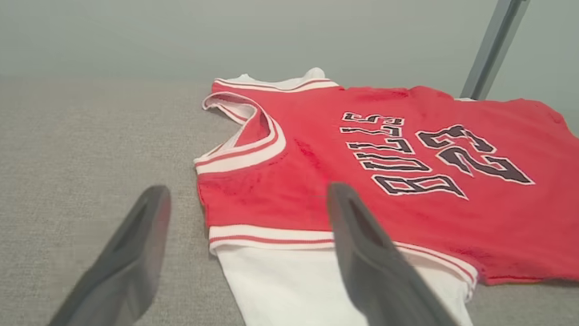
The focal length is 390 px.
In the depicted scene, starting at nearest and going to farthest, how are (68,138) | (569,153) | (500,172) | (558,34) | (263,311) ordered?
(263,311) < (68,138) < (500,172) < (569,153) < (558,34)

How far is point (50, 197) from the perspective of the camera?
247mm

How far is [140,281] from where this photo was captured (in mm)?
76

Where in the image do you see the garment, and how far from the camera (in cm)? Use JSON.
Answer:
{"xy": [447, 182], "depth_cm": 32.6}

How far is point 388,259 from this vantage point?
3.07 inches

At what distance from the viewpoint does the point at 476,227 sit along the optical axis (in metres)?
0.284

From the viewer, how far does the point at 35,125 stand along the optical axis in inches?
12.79

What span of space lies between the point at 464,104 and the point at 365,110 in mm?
133

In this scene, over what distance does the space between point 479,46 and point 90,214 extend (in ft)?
2.695

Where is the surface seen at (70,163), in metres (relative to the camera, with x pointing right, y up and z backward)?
(-0.164, 0.000, -0.281)

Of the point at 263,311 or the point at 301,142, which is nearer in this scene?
the point at 263,311

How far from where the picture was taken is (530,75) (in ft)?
2.910

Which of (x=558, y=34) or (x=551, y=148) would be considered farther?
(x=558, y=34)

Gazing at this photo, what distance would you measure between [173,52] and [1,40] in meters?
0.310

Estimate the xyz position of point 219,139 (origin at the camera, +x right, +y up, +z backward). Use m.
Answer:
(-0.061, 0.020, -0.341)

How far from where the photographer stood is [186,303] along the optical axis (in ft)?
0.663

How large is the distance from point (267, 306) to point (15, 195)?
0.182 m

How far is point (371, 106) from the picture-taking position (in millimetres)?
459
